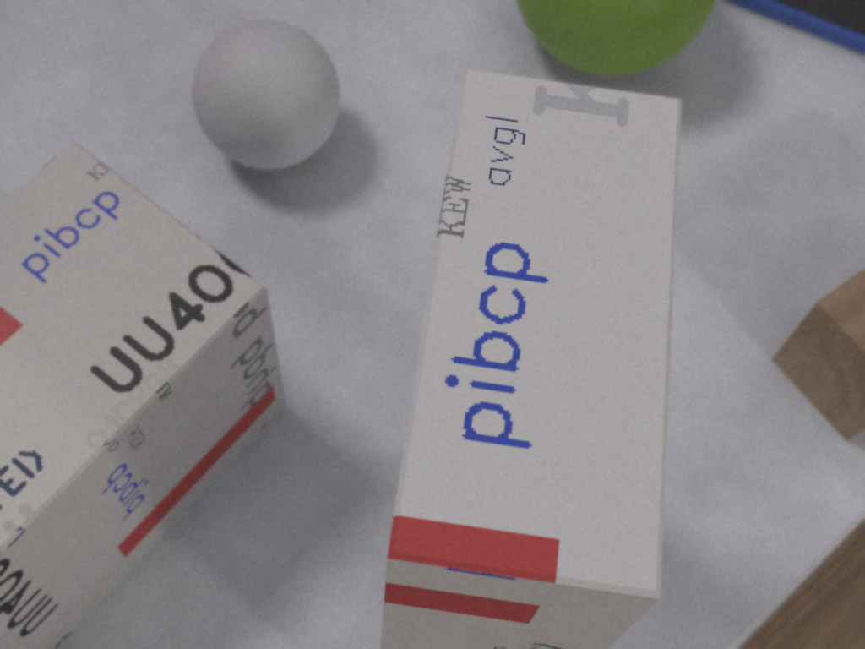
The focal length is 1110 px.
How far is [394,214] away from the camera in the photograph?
37.4cm

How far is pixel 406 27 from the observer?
0.410 meters

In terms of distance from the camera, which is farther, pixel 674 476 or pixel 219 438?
pixel 674 476

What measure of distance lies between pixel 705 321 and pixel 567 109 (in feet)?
0.641

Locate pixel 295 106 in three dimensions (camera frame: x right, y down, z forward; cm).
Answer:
(-4.2, -6.7, 34.4)

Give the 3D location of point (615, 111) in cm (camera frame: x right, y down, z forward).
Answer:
(3.0, -3.5, 18.2)

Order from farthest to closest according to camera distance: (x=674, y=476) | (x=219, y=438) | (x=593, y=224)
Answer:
1. (x=674, y=476)
2. (x=219, y=438)
3. (x=593, y=224)

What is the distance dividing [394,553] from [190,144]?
0.263 m

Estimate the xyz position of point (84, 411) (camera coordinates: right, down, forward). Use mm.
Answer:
(-80, 20, 255)

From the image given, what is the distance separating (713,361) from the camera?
1.168ft

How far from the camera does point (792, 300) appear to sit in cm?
36.8

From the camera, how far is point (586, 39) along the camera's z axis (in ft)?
1.202

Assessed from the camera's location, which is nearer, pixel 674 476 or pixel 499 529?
pixel 499 529

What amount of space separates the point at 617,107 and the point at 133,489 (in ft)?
0.538

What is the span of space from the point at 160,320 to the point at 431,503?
135 millimetres

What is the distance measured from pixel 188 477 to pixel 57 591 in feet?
0.152

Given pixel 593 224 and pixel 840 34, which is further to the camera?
pixel 840 34

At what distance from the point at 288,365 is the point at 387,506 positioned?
0.055 m

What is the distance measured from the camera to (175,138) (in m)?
0.383

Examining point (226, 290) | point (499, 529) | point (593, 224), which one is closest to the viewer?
point (499, 529)

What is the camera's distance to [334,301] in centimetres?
35.8

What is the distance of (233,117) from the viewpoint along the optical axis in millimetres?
343

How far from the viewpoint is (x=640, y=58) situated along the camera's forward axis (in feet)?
1.222
